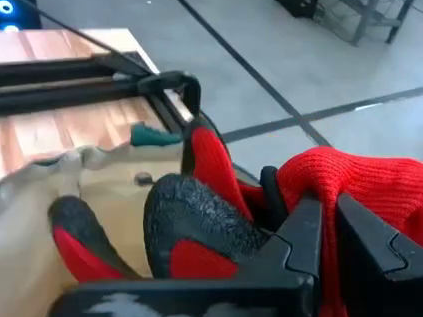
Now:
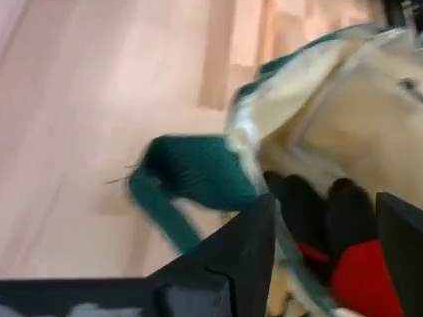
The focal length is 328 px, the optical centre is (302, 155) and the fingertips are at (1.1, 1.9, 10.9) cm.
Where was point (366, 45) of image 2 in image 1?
[60, 175]
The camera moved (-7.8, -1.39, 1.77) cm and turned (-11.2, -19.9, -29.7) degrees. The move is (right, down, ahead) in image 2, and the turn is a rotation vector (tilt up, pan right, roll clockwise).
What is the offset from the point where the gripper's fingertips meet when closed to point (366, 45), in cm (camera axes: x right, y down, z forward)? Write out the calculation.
Match in image 1: (60, 175)
Lens distortion: small
Corrected for the turn = (60, 175) rotated by (11.2, 19.9, 29.7) degrees = (229, 34)
Parallax in x = 229 - 366 = -137 px
Pixels from centre = 229 - 302 = -73 px
Depth = (focal length × move right - pixels from centre × move ahead) / parallax = (328 × (-7.8) - (-73) × 1.77) / (-137) = (-2558.4 - (-129.21)) / (-137) = -2429.19 / (-137) = 17.7 cm
Right of the camera = (x - centre x) × depth / focal length = (366 - 302) × 17.7 / 328 = 3.5 cm
Down from the camera = (y - centre y) × depth / focal length = (45 - 155) × 17.7 / 328 = -5.9 cm
From the fingertips = (right, down, depth) - fingertips = (3.5, -5.9, 17.7) - (1.1, 1.9, 10.9) = (2.4, -7.8, 6.8) cm
Is that point where the fingertips would close? no
